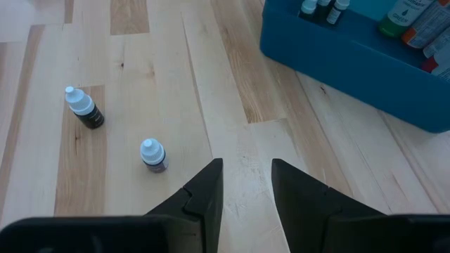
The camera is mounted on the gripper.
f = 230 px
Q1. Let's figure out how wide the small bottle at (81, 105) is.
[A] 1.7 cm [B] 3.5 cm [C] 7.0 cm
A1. [A] 1.7 cm

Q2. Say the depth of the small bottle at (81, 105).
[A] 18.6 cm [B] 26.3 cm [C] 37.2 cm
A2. [A] 18.6 cm

